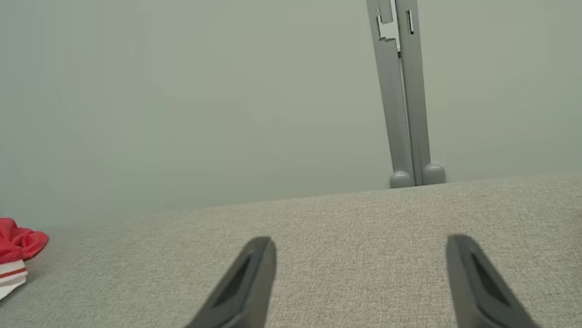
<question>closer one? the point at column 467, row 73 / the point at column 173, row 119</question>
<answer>Should be the point at column 467, row 73.</answer>
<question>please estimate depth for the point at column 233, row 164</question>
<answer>It's about 78.5 centimetres away.</answer>
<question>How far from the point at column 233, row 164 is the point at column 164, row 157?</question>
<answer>Close to 12.6 centimetres.</answer>
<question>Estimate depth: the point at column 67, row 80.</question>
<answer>78.7 centimetres from the camera.</answer>
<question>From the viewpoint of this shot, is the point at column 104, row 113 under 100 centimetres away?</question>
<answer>Yes</answer>
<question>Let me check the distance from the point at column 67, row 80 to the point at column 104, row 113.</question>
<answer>My estimate is 7.8 centimetres.</answer>
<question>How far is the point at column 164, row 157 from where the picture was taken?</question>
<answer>Close to 80.8 centimetres.</answer>
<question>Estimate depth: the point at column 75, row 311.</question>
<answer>It's about 34.8 centimetres away.</answer>
